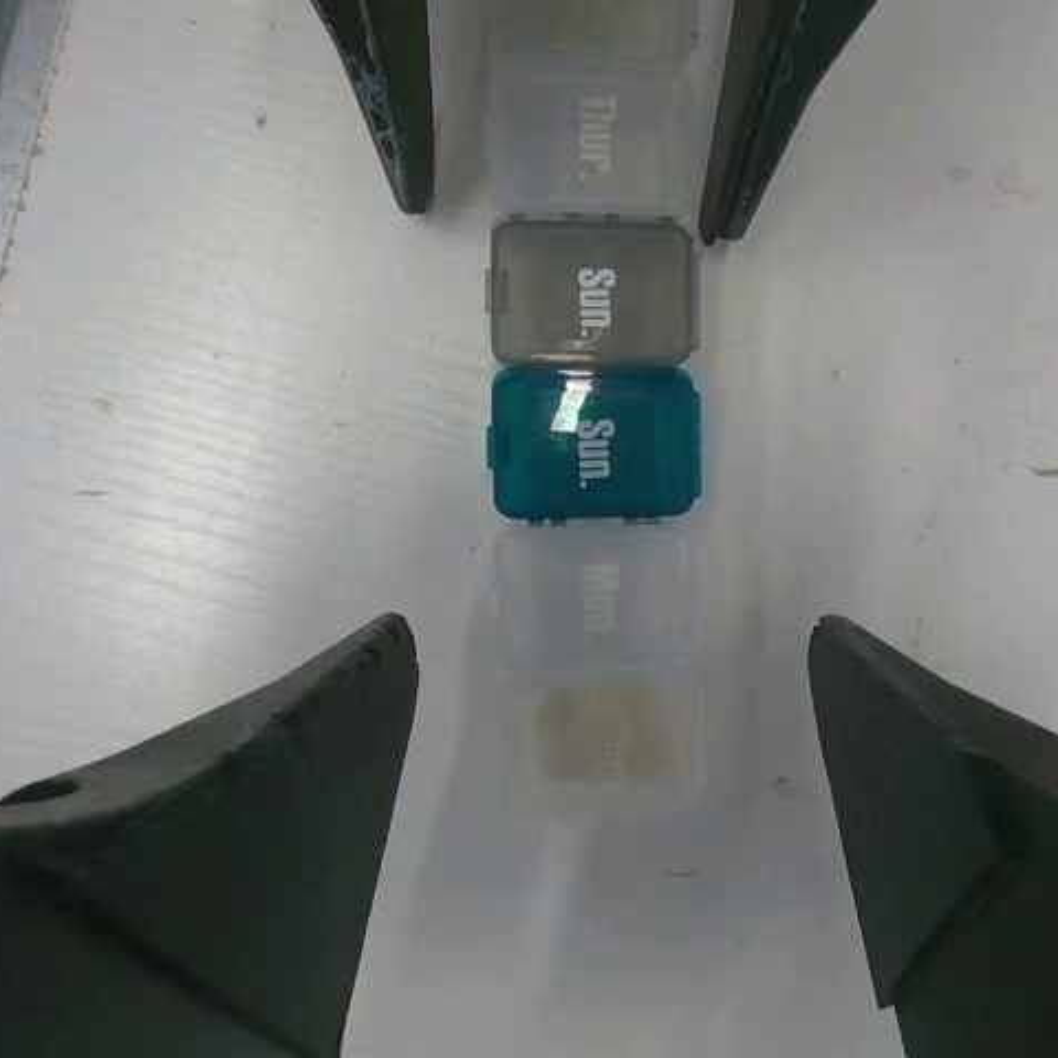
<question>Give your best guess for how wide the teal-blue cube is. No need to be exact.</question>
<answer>3 cm</answer>
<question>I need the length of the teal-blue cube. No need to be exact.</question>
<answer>4 cm</answer>
